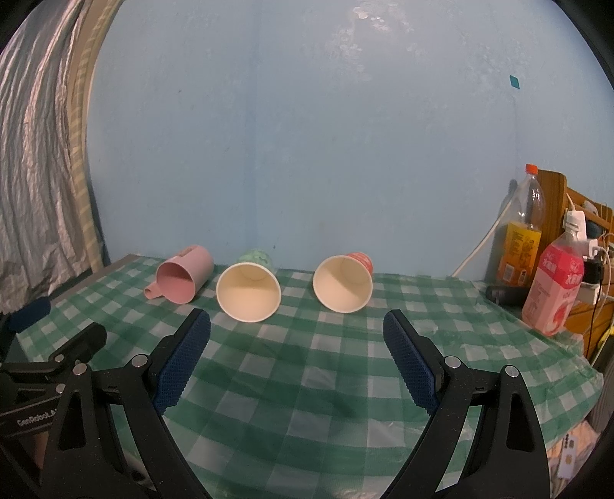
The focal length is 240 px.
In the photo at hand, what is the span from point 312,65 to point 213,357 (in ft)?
1.545

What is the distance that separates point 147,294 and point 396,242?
45.2 centimetres

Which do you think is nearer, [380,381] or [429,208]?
[380,381]

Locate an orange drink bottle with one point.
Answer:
(522, 238)

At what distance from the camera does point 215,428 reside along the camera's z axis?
0.497ft

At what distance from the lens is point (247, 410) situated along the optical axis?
0.175 m

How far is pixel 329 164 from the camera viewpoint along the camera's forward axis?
38.7cm

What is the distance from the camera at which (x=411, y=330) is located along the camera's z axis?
0.291 feet

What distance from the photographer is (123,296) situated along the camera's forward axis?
32.7 centimetres

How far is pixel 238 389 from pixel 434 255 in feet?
1.340

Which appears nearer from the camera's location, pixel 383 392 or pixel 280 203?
pixel 383 392

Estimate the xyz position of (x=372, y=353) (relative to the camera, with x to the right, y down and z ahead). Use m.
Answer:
(0.086, 0.121, 0.248)

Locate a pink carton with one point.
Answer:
(557, 292)

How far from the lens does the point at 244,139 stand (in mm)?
392

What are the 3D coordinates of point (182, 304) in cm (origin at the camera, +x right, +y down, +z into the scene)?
(-18.0, 8.4, 33.1)

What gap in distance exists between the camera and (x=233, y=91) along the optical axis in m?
0.362

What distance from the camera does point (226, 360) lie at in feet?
0.767

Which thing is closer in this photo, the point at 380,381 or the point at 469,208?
the point at 380,381

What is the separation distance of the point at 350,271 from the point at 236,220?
0.238 m
